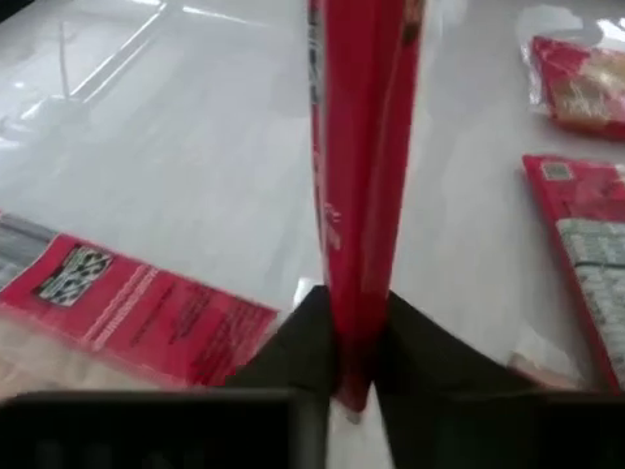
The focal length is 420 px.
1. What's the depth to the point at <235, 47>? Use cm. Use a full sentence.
The range from the camera to the point at <235, 47> is 28.1 cm.
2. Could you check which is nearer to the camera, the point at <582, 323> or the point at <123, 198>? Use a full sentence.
Weighing the point at <582, 323> against the point at <123, 198> for camera distance, the nearer is the point at <582, 323>.
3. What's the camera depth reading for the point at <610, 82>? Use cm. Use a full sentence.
From the lens, the point at <610, 82> is about 26.0 cm away.
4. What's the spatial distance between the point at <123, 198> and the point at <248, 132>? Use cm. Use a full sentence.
The straight-line distance between the point at <123, 198> and the point at <248, 132> is 7.3 cm.
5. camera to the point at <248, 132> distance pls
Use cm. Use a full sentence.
In this image, the depth of the point at <248, 132> is roughly 22.4 cm.
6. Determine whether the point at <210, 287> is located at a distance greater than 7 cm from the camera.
yes
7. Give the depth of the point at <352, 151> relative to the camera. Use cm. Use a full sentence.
Seen from the camera, the point at <352, 151> lies at a depth of 6.1 cm.
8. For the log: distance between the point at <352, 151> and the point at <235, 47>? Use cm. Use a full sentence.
A string stretched from the point at <352, 151> to the point at <235, 47> would measure 25.3 cm.
